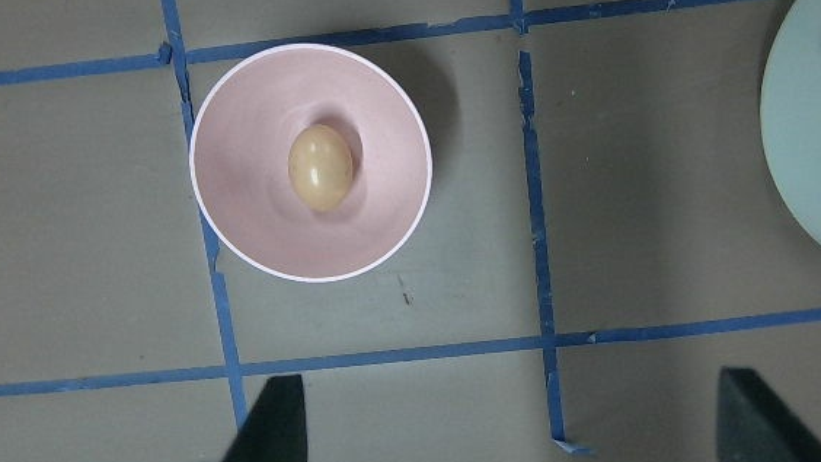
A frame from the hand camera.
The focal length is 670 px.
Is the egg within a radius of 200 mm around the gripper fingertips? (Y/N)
N
